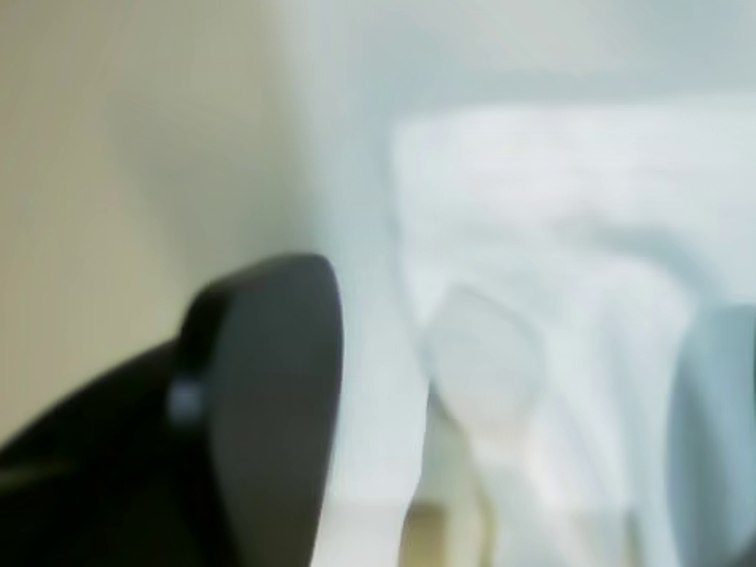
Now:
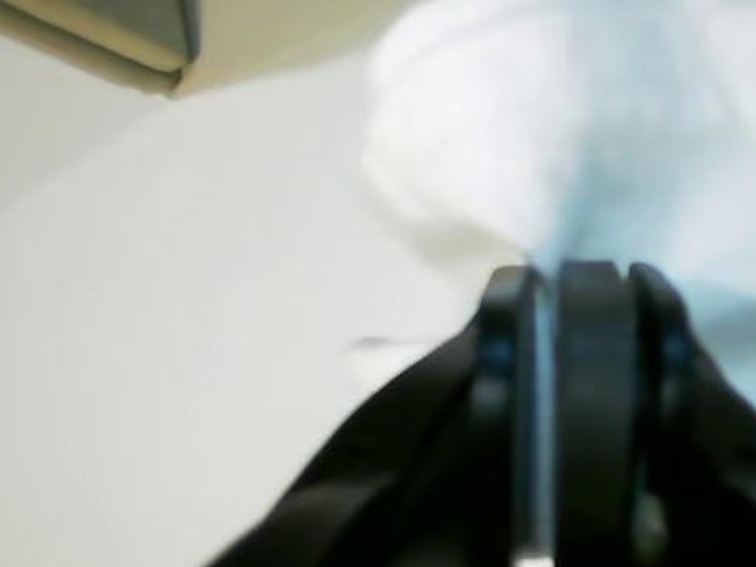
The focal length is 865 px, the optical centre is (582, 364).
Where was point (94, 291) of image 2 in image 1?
out of view
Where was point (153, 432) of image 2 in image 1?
out of view
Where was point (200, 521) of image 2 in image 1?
out of view
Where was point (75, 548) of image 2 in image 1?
out of view
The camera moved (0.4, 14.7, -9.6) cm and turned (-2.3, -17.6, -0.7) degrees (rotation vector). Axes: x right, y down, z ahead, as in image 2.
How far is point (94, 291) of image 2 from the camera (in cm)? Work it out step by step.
Match in image 1: out of view, so can't triangulate
Estimated depth ≈ 31.6 cm
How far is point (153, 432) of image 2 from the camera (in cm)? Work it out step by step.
Match in image 1: out of view, so can't triangulate
Estimated depth ≈ 30.4 cm
